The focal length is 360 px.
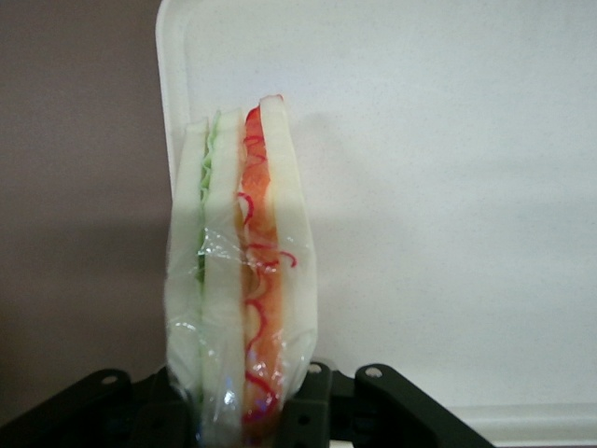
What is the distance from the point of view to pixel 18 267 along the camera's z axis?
216 millimetres

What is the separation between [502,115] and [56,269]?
269mm

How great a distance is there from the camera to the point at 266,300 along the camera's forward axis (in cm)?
11.1

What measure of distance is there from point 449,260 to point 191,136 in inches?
5.95

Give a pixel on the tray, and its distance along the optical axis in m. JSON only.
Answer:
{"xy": [438, 187], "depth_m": 0.198}

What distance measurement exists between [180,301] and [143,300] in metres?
0.121

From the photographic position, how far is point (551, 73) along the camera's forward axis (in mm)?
189

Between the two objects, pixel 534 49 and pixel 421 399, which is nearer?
pixel 421 399

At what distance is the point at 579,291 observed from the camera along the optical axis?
0.204m

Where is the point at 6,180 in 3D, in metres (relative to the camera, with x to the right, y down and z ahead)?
(-0.171, -0.028, 0.209)

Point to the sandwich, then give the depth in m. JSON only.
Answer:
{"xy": [241, 281], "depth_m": 0.113}

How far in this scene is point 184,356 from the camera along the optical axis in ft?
0.337

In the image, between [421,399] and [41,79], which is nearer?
[421,399]

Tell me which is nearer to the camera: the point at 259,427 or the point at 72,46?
the point at 259,427

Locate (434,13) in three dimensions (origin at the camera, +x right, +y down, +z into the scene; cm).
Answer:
(6.9, -11.2, 18.6)

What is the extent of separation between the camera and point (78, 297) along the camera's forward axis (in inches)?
8.54

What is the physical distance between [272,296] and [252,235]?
2.2cm

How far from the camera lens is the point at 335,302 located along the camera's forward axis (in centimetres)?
20.9

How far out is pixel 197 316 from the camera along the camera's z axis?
10.8cm
